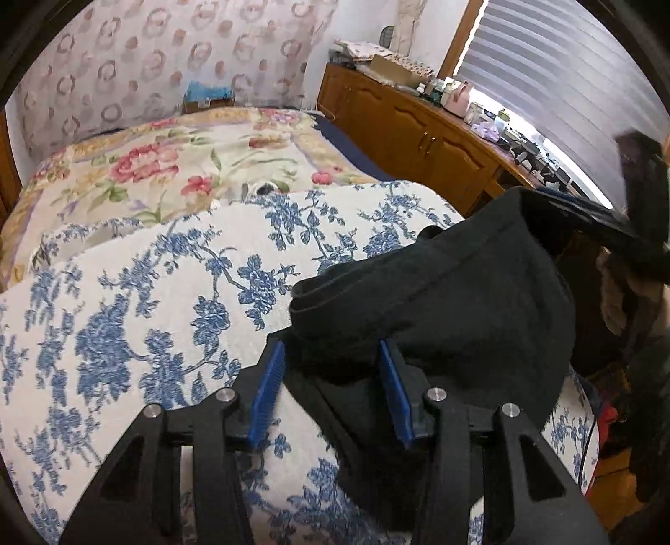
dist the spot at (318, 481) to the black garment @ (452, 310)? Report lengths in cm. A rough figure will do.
12 centimeters

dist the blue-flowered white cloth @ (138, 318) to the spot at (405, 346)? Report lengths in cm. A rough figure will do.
16 centimeters

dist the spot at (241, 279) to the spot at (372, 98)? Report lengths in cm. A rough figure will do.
163 centimeters

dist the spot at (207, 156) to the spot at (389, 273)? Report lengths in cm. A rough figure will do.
82 centimeters

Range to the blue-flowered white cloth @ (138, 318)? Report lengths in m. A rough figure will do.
0.13 meters

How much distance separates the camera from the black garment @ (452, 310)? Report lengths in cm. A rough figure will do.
13 centimeters

